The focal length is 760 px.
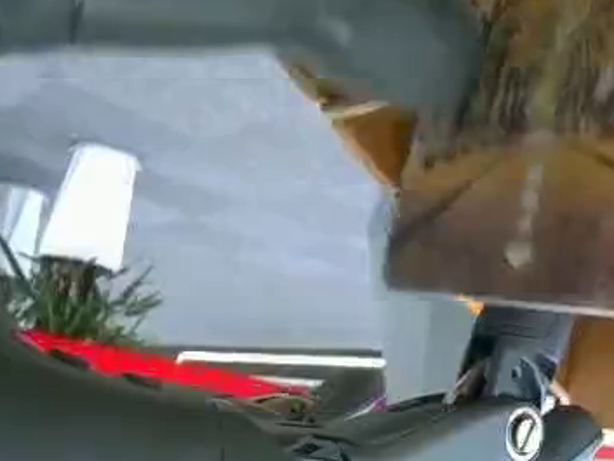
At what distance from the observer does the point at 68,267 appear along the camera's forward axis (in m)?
2.977

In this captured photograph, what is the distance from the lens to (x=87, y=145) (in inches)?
119.46

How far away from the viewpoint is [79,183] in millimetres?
3061

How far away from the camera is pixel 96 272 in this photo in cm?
298.2
